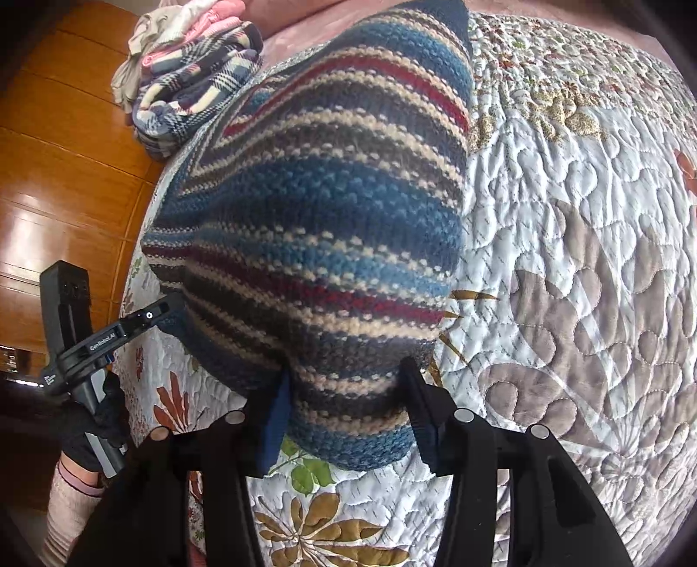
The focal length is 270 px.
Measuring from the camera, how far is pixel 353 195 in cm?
8.8

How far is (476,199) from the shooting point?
0.417 ft

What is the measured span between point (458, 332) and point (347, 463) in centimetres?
8.2

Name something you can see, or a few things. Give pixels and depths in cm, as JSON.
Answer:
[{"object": "striped knit garment", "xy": [314, 227], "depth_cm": 9.1}]

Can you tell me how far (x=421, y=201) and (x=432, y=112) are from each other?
4.4 centimetres

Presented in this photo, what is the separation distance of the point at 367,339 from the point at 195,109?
0.49 metres

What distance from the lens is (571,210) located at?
9.7 centimetres

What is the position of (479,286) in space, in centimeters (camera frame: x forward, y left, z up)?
(11.9, -6.4, 0.5)

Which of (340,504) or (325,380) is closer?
(325,380)

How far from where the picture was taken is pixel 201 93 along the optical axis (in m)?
0.31

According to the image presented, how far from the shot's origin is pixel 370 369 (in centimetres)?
9.9

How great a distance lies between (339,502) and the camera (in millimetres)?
132

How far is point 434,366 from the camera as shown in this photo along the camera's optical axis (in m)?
0.12

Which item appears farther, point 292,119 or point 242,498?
point 292,119

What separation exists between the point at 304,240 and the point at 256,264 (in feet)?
0.08

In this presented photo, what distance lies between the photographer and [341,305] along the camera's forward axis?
0.307 feet

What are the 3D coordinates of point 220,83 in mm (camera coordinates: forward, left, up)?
(315, 224, 372)
